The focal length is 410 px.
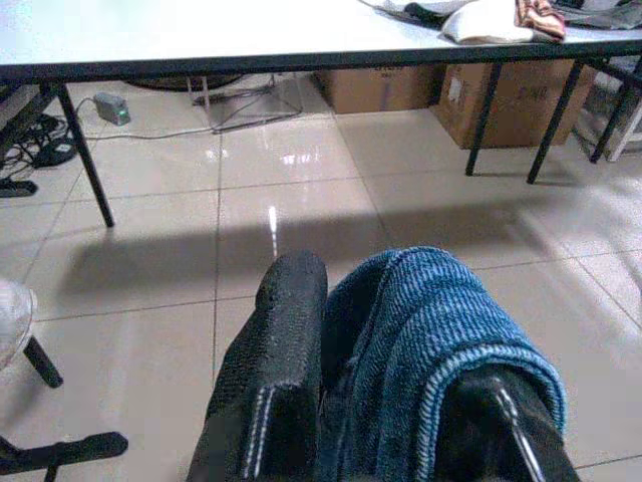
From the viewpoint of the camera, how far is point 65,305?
1037 millimetres

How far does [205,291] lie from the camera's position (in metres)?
1.08

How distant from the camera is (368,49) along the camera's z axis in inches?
20.63

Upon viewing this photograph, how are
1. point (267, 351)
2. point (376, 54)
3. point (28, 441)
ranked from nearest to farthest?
point (267, 351) < point (376, 54) < point (28, 441)

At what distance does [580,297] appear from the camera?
1082 millimetres

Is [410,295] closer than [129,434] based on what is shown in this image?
Yes

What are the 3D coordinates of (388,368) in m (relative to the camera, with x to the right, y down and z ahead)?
(0.011, 0.022, 0.073)

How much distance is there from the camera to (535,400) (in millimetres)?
57

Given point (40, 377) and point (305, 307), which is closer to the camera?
point (305, 307)

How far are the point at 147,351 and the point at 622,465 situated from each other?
1004 millimetres

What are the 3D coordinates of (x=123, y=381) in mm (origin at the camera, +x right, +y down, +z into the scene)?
(-438, 303, 893)

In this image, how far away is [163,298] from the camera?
105.8 centimetres

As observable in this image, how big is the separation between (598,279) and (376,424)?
1.29 m

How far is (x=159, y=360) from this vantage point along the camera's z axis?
930 mm

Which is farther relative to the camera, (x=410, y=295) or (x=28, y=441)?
(x=28, y=441)

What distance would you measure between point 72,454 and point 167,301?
1.239 feet

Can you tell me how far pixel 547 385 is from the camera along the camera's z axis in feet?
0.20

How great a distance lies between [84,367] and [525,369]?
105.8 centimetres

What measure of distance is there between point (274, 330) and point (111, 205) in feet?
4.72

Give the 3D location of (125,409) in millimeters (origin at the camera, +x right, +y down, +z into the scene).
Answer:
(-412, 346, 849)

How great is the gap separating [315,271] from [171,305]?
41.04 inches

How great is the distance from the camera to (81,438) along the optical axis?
0.81m

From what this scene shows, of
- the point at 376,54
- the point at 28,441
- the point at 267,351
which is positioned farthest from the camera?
the point at 28,441
